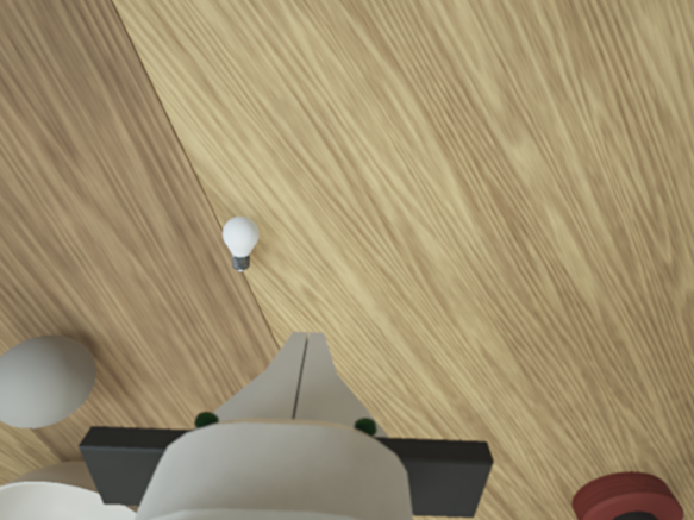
What distance separates the ball located at column 41, row 381 from the camera? No need to be exact.
Roughly 27 centimetres.

For the bowl located at column 55, row 515 and the bulb located at column 241, row 240, whose distance to the camera is larger?
The bowl.

Work out which of the surface at column 101, row 182 and the surface at column 619, row 405 is closer to the camera.
The surface at column 101, row 182.

Work out how far the surface at column 516, row 116 is from the camera's viewpoint. No need to be exact.
Roughly 22 centimetres.

